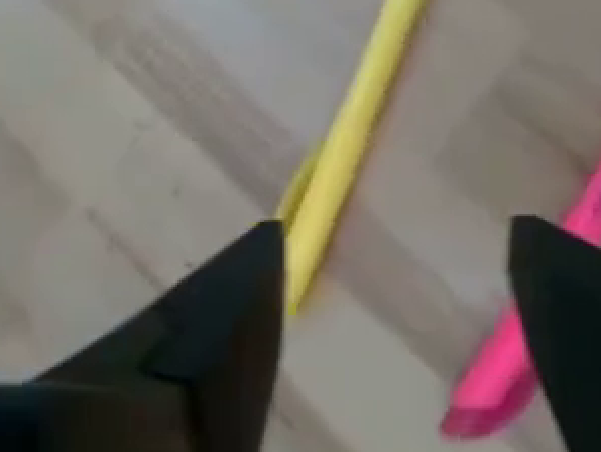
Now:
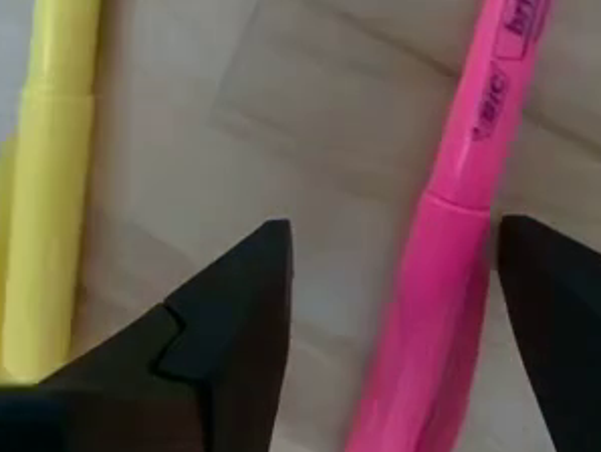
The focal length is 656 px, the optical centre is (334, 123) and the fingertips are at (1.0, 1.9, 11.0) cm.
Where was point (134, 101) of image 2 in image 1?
[391, 141]
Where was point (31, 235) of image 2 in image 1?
[316, 202]
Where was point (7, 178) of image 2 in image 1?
[304, 166]
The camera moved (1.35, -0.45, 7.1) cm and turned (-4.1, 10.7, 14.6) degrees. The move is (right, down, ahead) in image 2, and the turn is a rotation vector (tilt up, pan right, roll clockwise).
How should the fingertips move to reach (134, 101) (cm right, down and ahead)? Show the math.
In image 1: (391, 141)
Lens distortion: small
Without the rotation = (391, 141) rotated by (4.1, -10.7, -14.6) degrees = (266, 95)
Parallax in x = 266 - 134 = 132 px
Pixels from centre = 266 - 334 = -68 px
Depth = (focal length · move right - pixels from centre · move ahead) / parallax = (656 · 1.35 - (-68) · 7.1) / 132 = (885.6 - (-482.8)) / 132 = 1368.4 / 132 = 10.4 cm
Right of the camera = (x - centre x) · depth / focal length = (134 - 334) · 10.4 / 656 = -3.2 cm
Down from the camera = (y - centre y) · depth / focal length = (101 - 123) · 10.4 / 656 = -0.3 cm
From the fingertips = (right, down, depth) - fingertips = (-3.2, -0.3, 10.4) - (1.0, 1.9, 11.0) = (-4.2, -2.2, -0.6) cm
Would the fingertips close on that exact spot? no
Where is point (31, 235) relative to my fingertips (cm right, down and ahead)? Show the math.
In image 1: (316, 202)
Lens distortion: small
Without the rotation = (316, 202) rotated by (4.1, -10.7, -14.6) degrees = (208, 174)
Parallax in x = 208 - 31 = 177 px
Pixels from centre = 208 - 334 = -126 px
Depth = (focal length · move right - pixels from centre · move ahead) / parallax = (656 · 1.35 - (-126) · 7.1) / 177 = (885.6 - (-894.6)) / 177 = 1780.2 / 177 = 10.1 cm
Right of the camera = (x - centre x) · depth / focal length = (31 - 334) · 10.1 / 656 = -4.7 cm
Down from the camera = (y - centre y) · depth / focal length = (235 - 123) · 10.1 / 656 = 1.7 cm
From the fingertips = (right, down, depth) - fingertips = (-4.7, 1.7, 10.1) - (1.0, 1.9, 11.0) = (-5.7, -0.2, -0.9) cm
Would the fingertips close on that exact spot? no
